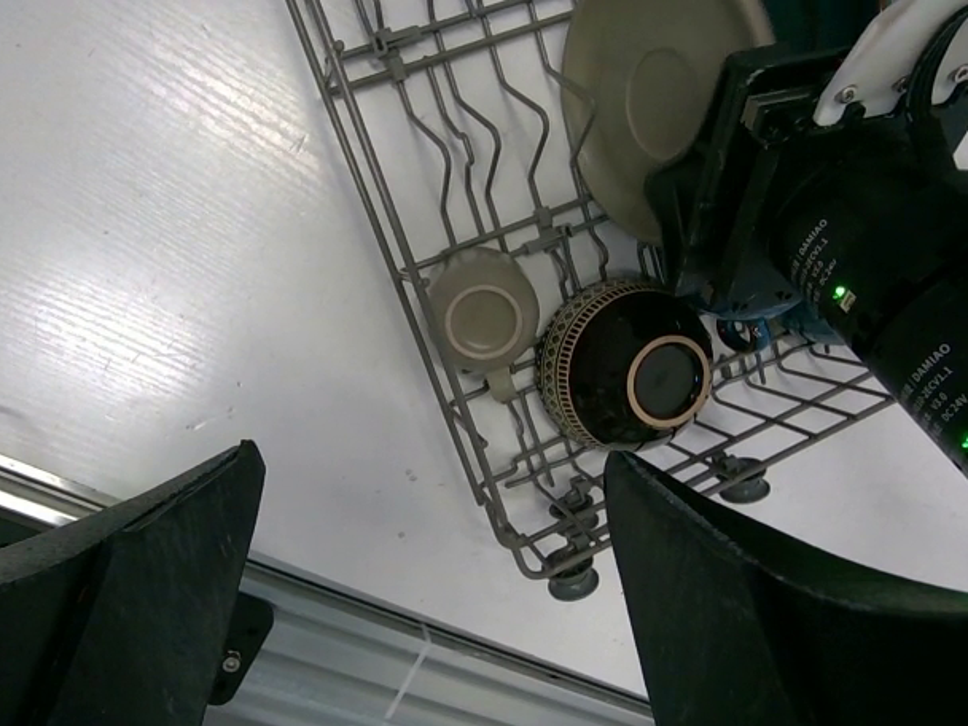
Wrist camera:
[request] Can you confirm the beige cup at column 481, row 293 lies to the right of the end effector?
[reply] Yes.
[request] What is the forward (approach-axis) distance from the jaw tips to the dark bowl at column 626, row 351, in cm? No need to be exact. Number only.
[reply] 15
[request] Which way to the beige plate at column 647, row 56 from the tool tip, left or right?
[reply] right
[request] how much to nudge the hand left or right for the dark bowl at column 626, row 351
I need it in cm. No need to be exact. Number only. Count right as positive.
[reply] 10
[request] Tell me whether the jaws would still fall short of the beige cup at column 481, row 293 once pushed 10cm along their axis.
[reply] Yes.
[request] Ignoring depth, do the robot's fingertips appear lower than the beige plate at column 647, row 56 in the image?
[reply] Yes.
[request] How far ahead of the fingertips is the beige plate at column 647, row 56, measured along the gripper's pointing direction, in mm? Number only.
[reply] 242
